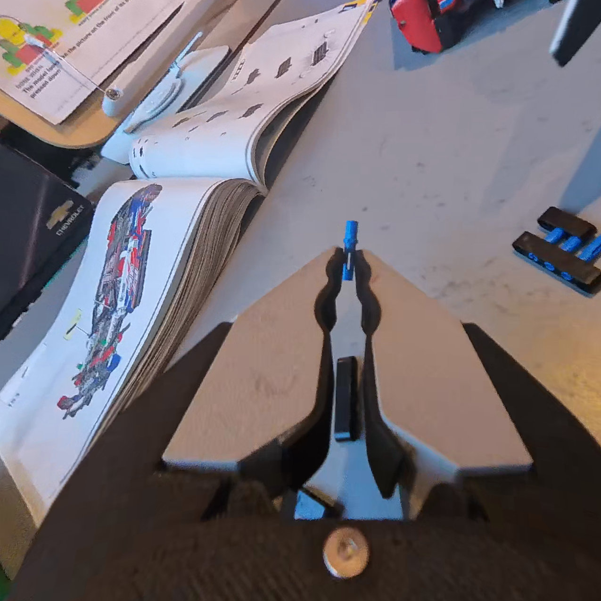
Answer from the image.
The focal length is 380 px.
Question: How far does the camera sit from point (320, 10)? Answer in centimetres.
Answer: It's 43.5 cm away.

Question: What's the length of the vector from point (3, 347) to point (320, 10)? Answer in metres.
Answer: Roughly 0.519 m in a straight line.

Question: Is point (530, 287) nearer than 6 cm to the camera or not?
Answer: No

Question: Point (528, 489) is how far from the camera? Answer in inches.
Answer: 2.3 in or so.

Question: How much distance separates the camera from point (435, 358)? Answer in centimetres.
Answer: Its depth is about 8.2 cm.

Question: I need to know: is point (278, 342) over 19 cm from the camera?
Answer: No

